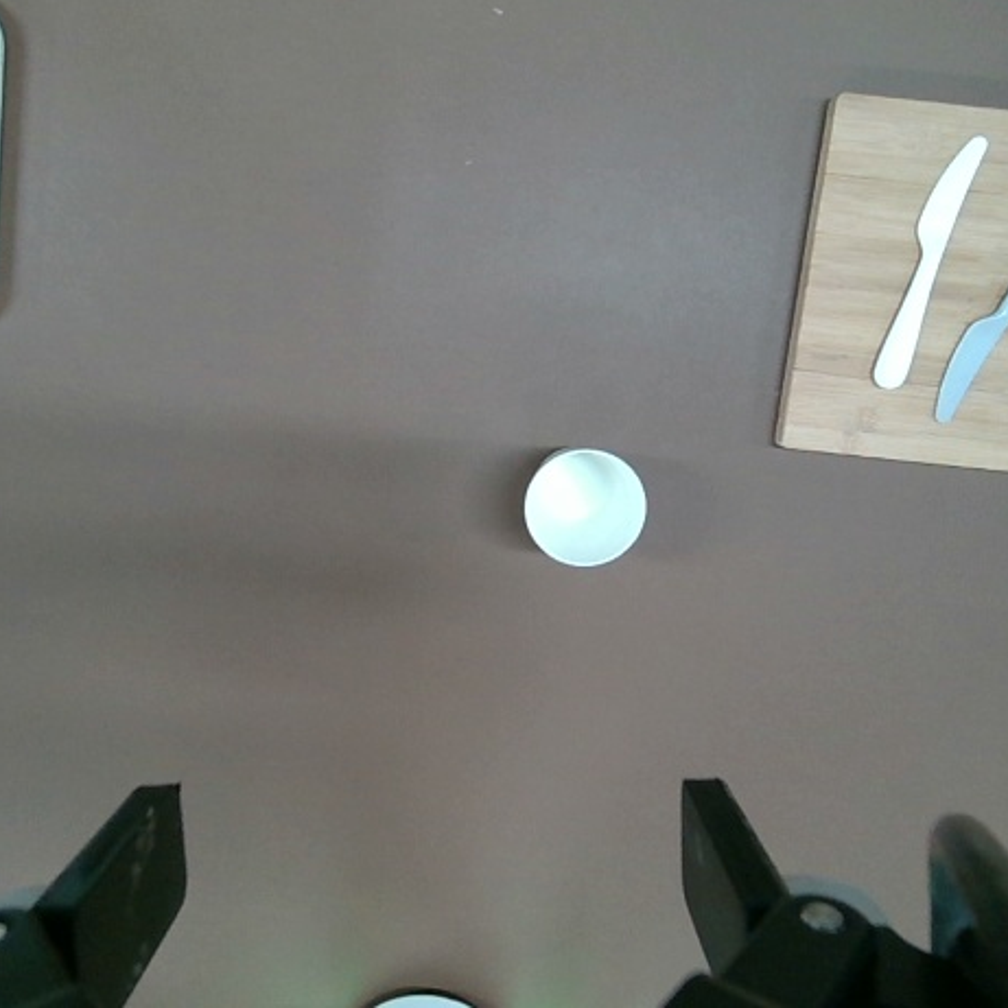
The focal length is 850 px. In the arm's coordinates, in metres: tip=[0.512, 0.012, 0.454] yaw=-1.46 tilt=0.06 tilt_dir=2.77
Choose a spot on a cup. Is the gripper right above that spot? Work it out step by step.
Cup: pixel (582, 506)
Going straight down, the gripper lands at: (485, 461)
Gap right in the picture ~ 0.063 m
Gap up in the picture ~ -0.018 m
Picture right, in the arm's axes = (cos(yaw), sin(yaw)) = (cos(-1.46), sin(-1.46)) = (0.111, -0.994)
Picture up, in the arm's axes = (-sin(yaw), cos(yaw)) = (0.994, 0.111)
Move = gap right * picture right + gap up * picture up = 0.063 * (0.111, -0.994) + (-0.018) * (0.994, 0.111) = (-0.011, -0.065) m
Target = tip + move = (0.512, 0.012) + (-0.011, -0.065) = (0.501, -0.053) m
Length of the move = sqrt((-0.011)**2 + (-0.065)**2) = 0.066 m
Lined up (within 0.02 m)? 0.066 >= 0.02, so no
